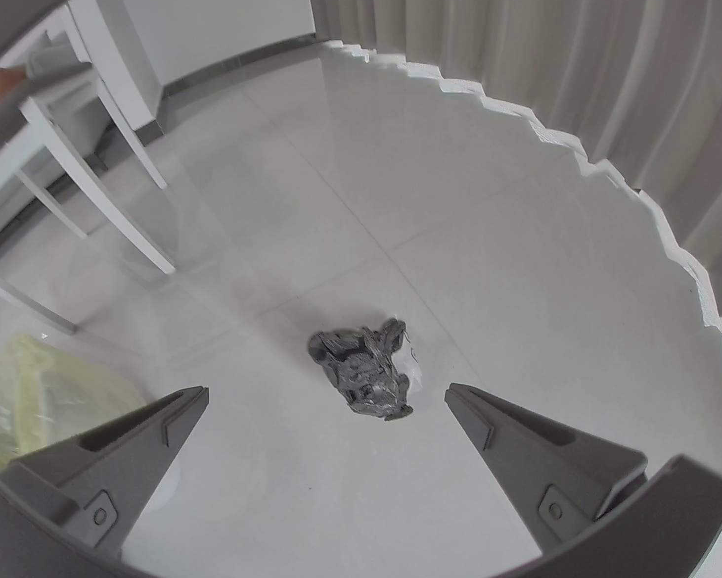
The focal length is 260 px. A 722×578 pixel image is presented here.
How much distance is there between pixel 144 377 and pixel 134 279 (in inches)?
9.10

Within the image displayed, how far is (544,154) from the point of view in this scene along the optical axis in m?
0.602

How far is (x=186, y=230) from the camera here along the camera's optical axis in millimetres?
486

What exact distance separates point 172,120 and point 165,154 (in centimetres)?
36.0

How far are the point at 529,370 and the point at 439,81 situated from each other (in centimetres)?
106.9

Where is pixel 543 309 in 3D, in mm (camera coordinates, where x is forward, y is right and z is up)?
(397, 312, -40)

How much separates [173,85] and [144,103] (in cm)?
75.7

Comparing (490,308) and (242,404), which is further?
(490,308)

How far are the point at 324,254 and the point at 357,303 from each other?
0.112 metres

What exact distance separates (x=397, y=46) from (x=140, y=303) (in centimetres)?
147.8

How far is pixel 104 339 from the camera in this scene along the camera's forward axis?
0.360 metres

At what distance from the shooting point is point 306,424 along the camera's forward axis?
12.75 inches

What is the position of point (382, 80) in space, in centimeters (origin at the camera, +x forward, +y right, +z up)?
(85.1, 11.3, 83.6)

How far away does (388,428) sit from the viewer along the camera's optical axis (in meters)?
0.324

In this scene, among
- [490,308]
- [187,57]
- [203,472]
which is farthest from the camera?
[187,57]

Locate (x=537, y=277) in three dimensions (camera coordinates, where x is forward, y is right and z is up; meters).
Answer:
(0.425, 0.321, 0.014)

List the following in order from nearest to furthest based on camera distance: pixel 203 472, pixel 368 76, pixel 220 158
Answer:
pixel 203 472 < pixel 220 158 < pixel 368 76

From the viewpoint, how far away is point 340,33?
1.144 m

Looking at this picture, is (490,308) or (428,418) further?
(490,308)

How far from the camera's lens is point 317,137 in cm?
63.9

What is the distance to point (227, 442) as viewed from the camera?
305mm

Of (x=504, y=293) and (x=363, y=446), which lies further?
(x=504, y=293)

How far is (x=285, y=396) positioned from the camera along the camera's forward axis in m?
0.340
